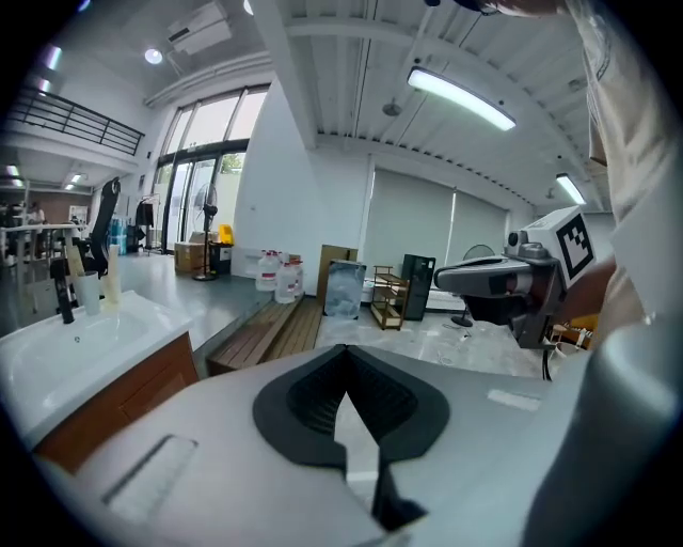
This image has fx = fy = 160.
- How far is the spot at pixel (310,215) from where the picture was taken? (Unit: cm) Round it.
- Around 249 cm.
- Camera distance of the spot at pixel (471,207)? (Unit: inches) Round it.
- The spot at pixel (471,207) sits about 105 in away.
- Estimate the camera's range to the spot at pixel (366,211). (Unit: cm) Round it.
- Estimated at 251 cm.
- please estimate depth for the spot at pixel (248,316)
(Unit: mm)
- 1380 mm, roughly.
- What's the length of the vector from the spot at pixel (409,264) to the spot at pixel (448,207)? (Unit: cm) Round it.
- About 151 cm apart.
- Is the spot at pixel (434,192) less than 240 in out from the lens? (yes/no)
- Yes
